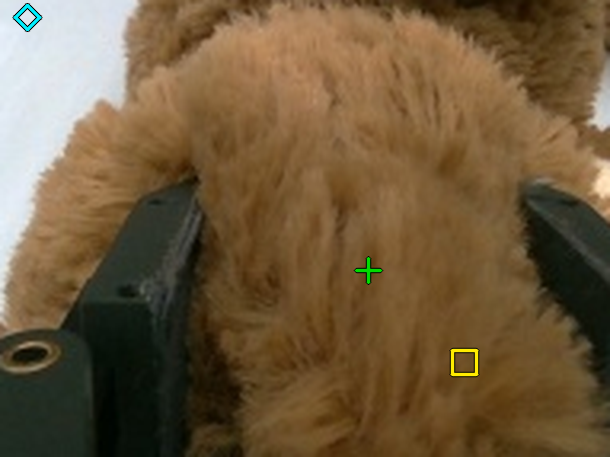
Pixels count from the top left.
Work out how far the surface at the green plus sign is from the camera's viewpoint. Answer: 80 millimetres.
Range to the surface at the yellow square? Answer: 73 millimetres.
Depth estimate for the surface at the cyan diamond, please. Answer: 311 millimetres.
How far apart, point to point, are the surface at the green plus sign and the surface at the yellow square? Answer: 15 millimetres.
